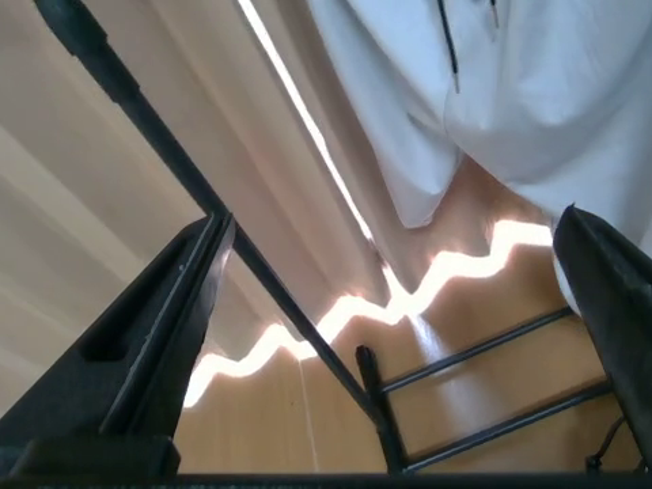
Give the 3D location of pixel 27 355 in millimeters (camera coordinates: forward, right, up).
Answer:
(957, -613, -229)

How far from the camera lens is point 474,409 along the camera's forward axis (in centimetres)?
80.1

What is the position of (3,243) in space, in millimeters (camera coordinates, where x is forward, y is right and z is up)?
(780, -538, 1)

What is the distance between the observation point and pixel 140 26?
620 mm

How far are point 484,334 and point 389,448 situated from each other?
0.963 ft

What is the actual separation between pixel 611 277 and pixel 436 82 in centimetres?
34.0

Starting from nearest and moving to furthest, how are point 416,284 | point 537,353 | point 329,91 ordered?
point 329,91, point 537,353, point 416,284

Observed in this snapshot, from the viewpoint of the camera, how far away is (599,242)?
135 millimetres

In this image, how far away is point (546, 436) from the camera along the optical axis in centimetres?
72.0

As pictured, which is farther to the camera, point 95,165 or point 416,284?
point 416,284

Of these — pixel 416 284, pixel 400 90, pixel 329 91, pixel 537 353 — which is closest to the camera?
pixel 400 90

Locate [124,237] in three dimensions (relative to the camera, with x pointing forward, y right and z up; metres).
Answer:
(0.799, -0.349, 0.014)

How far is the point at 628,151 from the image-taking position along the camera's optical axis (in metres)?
0.356

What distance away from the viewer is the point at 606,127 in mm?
344

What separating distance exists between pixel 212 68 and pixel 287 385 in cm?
68.2

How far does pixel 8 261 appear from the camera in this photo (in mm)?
800

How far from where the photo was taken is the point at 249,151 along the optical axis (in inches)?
30.72

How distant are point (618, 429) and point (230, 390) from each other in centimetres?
80.9

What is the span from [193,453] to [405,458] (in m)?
0.497

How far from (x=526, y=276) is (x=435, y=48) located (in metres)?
0.668

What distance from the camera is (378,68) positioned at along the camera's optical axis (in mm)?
517

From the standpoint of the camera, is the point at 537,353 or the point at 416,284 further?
the point at 416,284

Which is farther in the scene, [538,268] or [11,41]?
[538,268]
